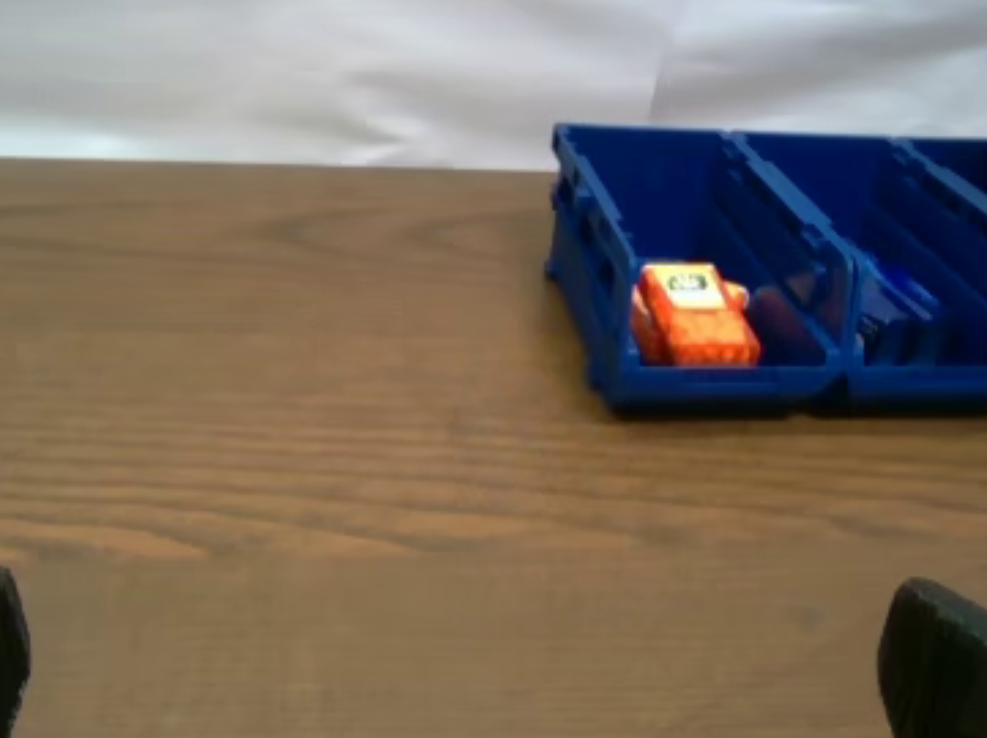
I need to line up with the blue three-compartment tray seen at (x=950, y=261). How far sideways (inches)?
Right by 9.3 in.

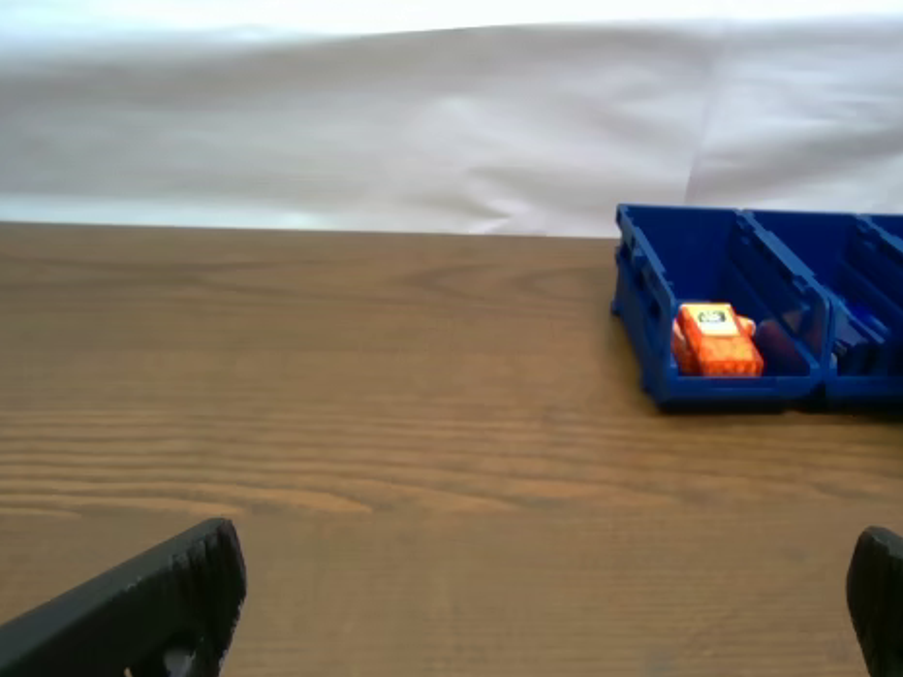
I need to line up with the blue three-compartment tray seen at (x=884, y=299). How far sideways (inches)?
Right by 9.2 in.

